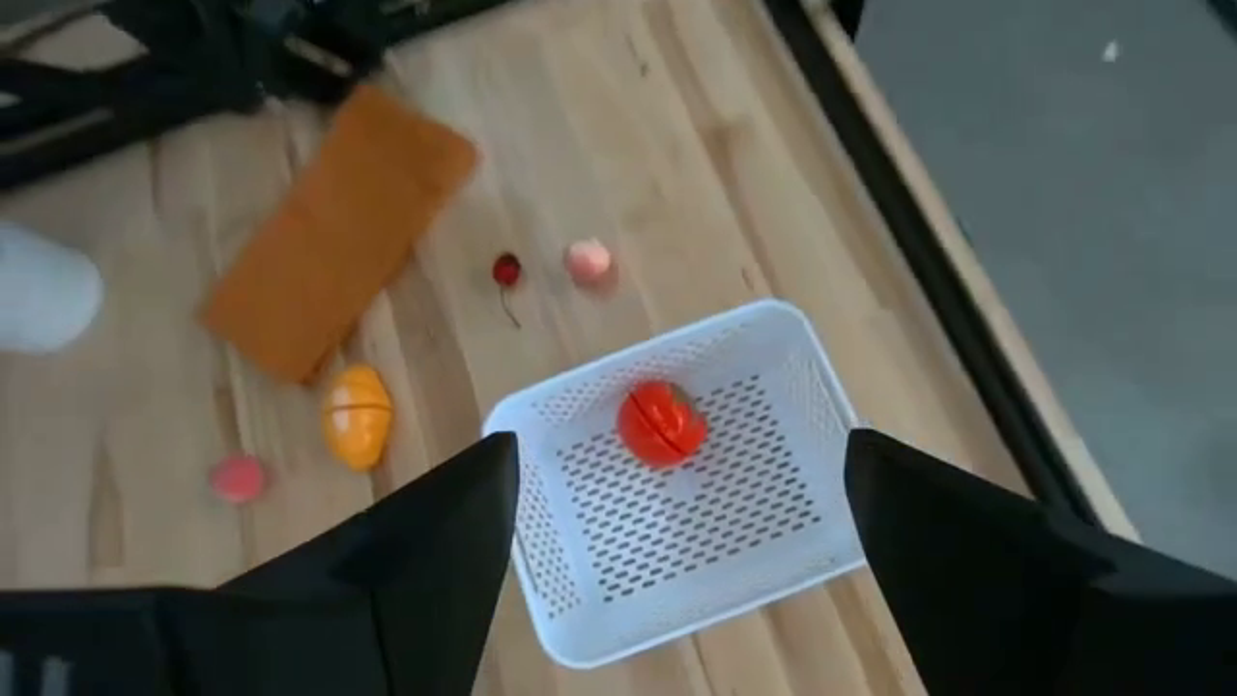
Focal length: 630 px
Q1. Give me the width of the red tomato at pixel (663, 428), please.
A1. 2.0 in

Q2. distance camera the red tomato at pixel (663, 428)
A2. 15.0 in

